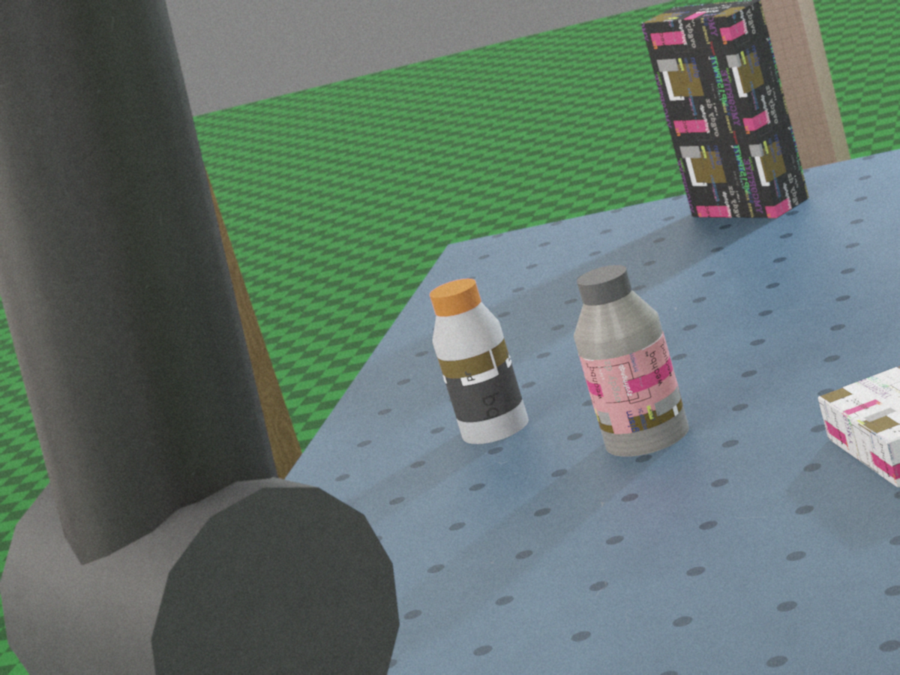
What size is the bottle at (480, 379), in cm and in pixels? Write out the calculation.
Actual size ≈ 10.3 cm
Endpoints: (451, 282), (498, 439)
Apparent size = √((498 − 451)² + (439 − 282)²) = 164 px
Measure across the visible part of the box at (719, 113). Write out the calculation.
Actual size ≈ 9.4 cm
Endpoints: (668, 126), (783, 98)
Apparent size = √((783 − 668)² + (126 − 98)²) = 118 px
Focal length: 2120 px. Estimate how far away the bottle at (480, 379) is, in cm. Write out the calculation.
Depth = focal length × actual size / apparent size = 2120 × 10.3 / 164 = 133.1 cm
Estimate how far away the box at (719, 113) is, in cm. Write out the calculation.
Depth = focal length × actual size / apparent size = 2120 × 9.4 / 118 = 168.9 cm
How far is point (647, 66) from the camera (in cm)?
513.8
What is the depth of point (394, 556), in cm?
121.2
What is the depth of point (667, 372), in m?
1.241
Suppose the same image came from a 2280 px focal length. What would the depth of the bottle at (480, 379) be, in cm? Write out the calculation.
Depth = focal length × actual size / apparent size = 2280 × 10.3 / 164 = 143.2 cm
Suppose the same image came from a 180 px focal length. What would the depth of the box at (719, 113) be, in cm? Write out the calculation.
Depth = focal length × actual size / apparent size = 180 × 9.4 / 118 = 14.3 cm
